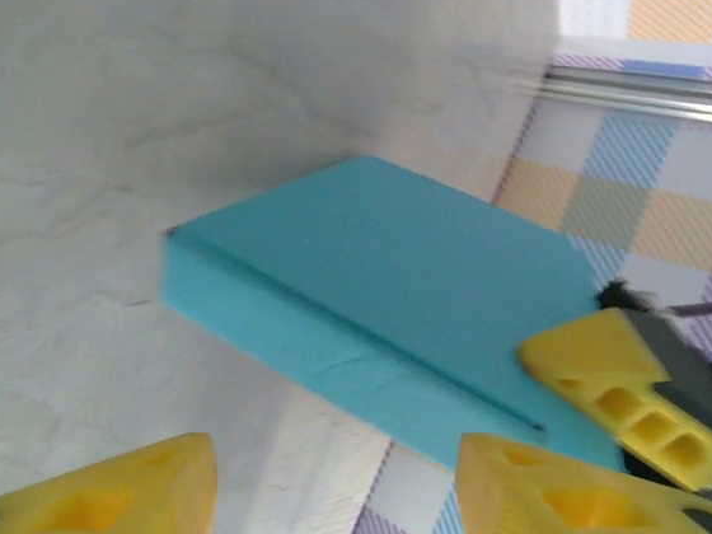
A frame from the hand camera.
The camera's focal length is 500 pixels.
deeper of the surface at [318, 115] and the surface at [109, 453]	the surface at [318, 115]
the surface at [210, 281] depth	165 mm
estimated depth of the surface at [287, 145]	275 mm
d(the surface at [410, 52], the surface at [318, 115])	110 mm
